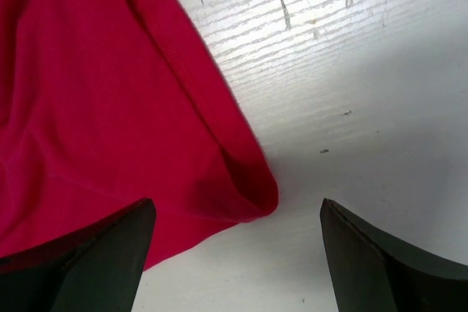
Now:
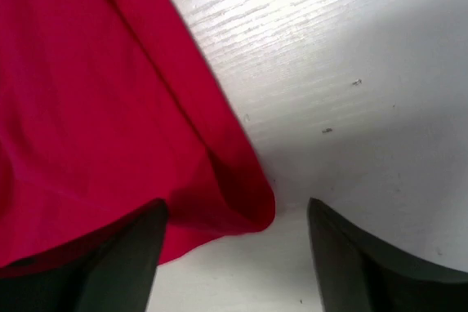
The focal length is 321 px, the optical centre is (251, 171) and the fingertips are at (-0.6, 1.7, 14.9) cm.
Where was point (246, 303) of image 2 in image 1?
[253, 299]
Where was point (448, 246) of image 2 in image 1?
[431, 245]
